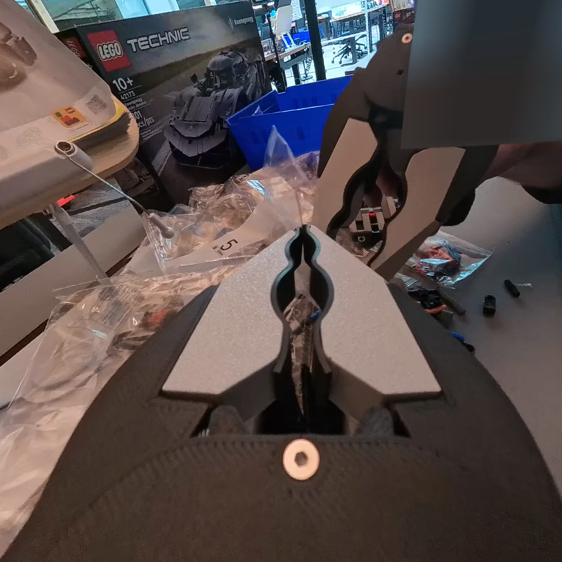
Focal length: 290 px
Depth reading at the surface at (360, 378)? The surface at (360, 378) sits 6.7 centimeters from the camera.
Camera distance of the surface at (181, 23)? From the viewpoint of this photo, the surface at (181, 23) is 43.2 centimeters away.
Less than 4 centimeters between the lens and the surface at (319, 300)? no
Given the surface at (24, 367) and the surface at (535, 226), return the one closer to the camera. Between the surface at (24, 367) and the surface at (535, 226), the one closer to the camera is the surface at (535, 226).
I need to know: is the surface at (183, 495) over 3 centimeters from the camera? yes
